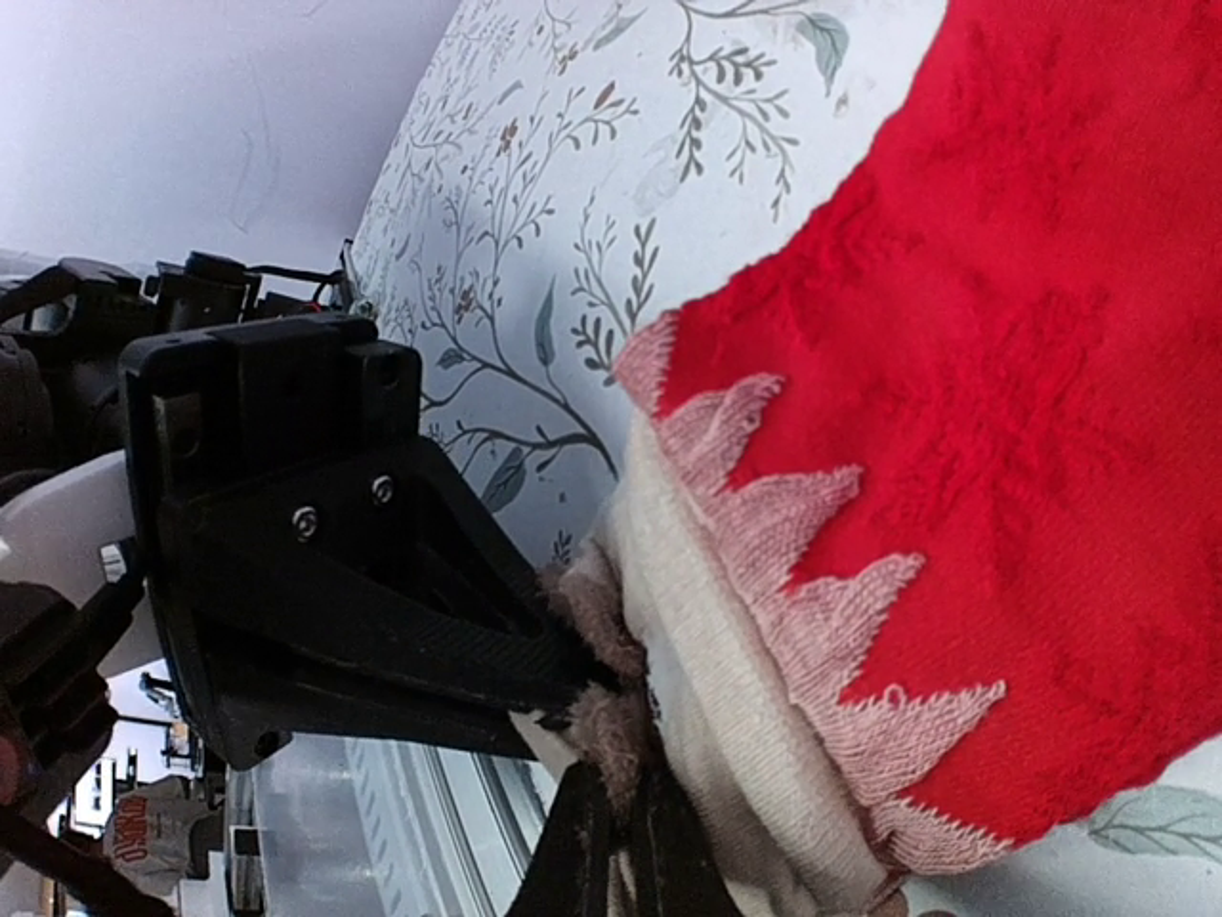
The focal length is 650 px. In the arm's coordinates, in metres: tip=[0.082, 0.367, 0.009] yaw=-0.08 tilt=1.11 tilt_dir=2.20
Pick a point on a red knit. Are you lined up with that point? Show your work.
Red knit: pixel (1079, 161)
Where the gripper would land, going straight down: (685, 776)
Offset right in the image: about 0.082 m
Offset up in the image: about 0.067 m
Image right, in the arm's axes = (cos(yaw), sin(yaw)) = (cos(-0.08), sin(-0.08)) = (0.997, -0.080)
Image up, in the arm's axes = (-sin(yaw), cos(yaw)) = (0.080, 0.997)
Move = offset right * image right + offset up * image up = 0.082 * (0.997, -0.080) + 0.067 * (0.080, 0.997) = (0.087, 0.060) m
New position = tip + move = (0.082, 0.367) + (0.087, 0.060) = (0.169, 0.427) m
Distance to move = sqrt(0.087^2 + 0.060^2) = 0.106 m
Lined up (within 0.02 m)? 0.106 >= 0.02, so no
